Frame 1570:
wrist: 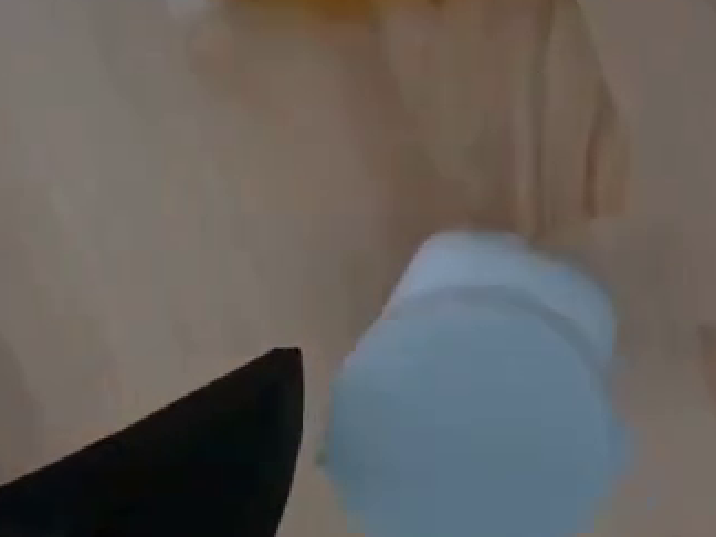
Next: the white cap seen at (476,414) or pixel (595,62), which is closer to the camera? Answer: The white cap seen at (476,414).
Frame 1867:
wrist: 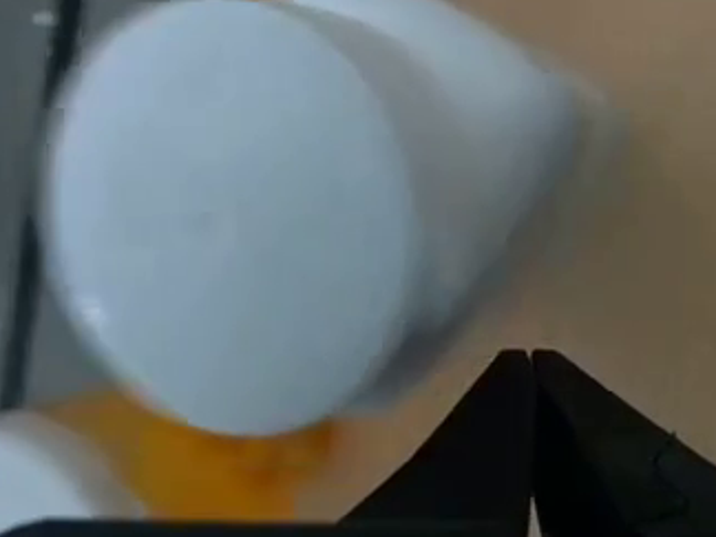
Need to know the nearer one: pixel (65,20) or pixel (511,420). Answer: Pixel (511,420).
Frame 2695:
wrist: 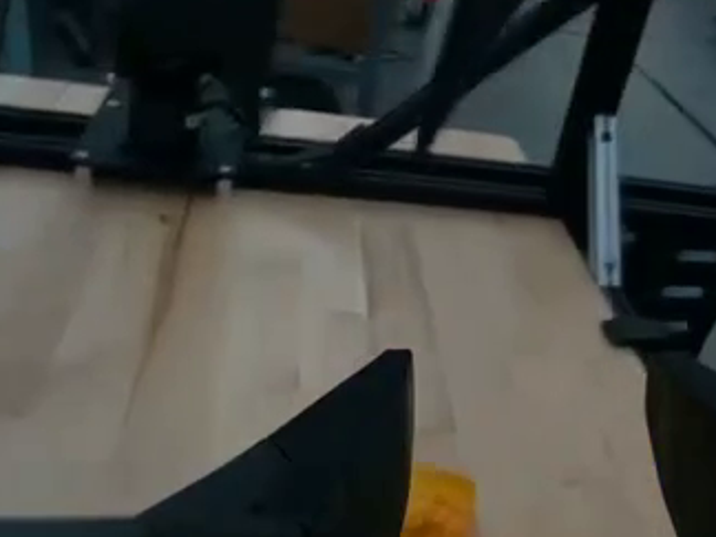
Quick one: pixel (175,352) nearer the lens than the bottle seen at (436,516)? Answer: No.
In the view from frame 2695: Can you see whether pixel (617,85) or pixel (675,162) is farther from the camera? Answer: Pixel (675,162).
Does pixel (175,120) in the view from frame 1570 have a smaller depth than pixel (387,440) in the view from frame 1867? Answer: No.
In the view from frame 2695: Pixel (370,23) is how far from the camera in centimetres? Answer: 236.1 cm.
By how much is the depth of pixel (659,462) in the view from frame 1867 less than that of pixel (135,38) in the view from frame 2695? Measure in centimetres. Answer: 48.3 cm.
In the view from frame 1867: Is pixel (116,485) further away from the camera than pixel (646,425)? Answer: Yes.
